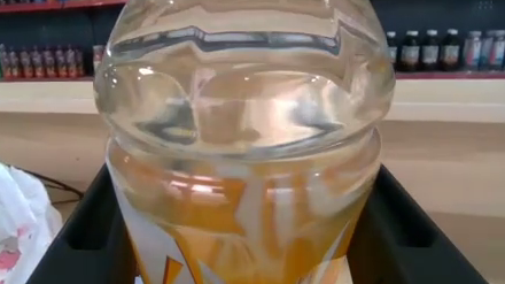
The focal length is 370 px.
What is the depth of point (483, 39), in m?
1.698
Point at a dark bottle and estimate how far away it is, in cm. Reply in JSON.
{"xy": [430, 46], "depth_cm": 176.0}
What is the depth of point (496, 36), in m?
1.685
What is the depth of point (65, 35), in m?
2.255
